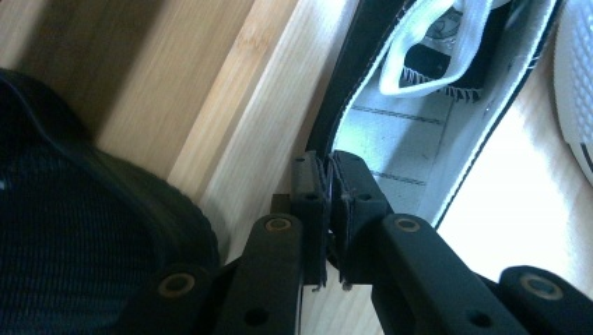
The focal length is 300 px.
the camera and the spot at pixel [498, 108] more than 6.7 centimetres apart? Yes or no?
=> yes
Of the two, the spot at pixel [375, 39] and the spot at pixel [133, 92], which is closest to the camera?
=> the spot at pixel [375, 39]
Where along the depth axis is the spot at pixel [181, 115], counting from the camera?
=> ~18.5 centimetres
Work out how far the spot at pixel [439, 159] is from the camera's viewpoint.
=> ~14.6 centimetres
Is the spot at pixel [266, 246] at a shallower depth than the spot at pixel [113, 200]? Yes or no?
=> yes
